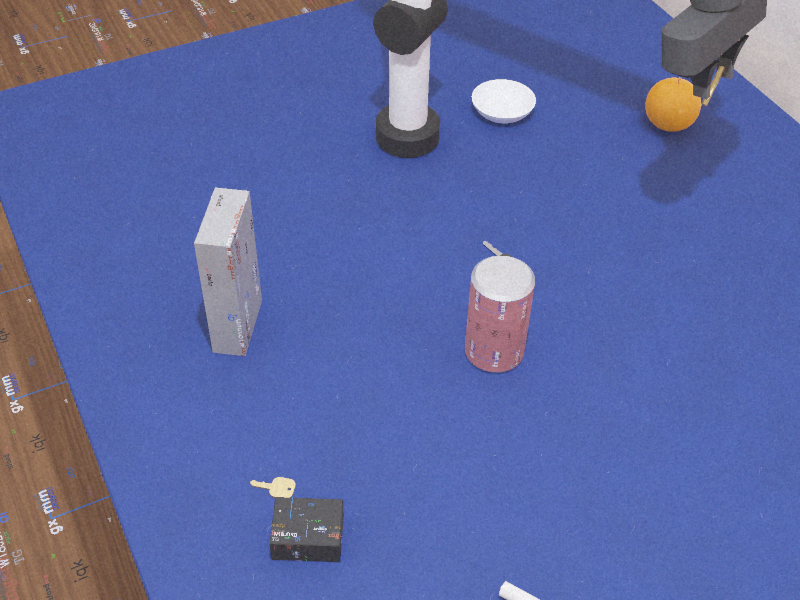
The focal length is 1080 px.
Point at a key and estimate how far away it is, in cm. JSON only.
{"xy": [277, 487], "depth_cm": 107.4}
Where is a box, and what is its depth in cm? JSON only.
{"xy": [229, 270], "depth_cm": 109.4}
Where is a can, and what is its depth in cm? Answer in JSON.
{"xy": [498, 313], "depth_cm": 110.8}
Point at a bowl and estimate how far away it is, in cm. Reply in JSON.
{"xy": [503, 100], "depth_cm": 151.0}
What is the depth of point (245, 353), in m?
1.190
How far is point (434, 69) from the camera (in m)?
1.566
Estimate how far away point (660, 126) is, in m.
1.455
